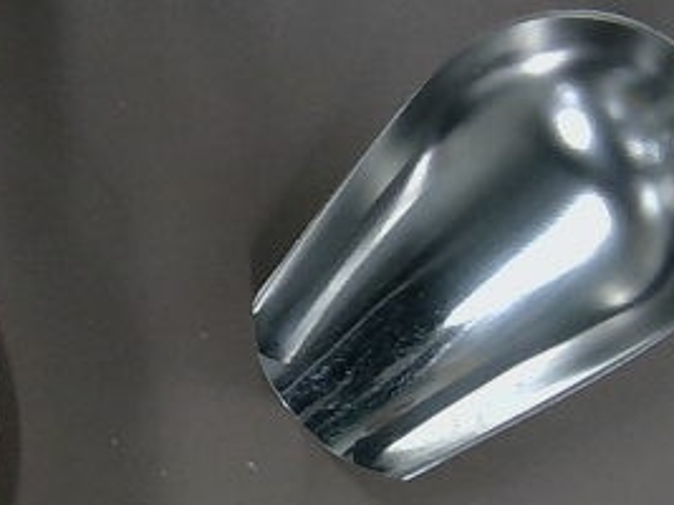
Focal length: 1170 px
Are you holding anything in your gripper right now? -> No, nothing is visibly being held
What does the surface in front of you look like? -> A plain, dark greyish-brown surface
So how far away from us is the spot at (200, 102) in this picture? -> 37.0 cm
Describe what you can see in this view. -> A shiny metal scoop lies on a plain greyish-brown surface, with its open end pointing toward the lower left and its rounded end cut off at the right edge of the view. Bright reflections run along its curved inside, and a few tiny pale specks are scattered on the surface. A dark shape is just visible at the left edge.
How far from the camera would you say the metal scoop at (511, 251) is? -> 34.2 cm
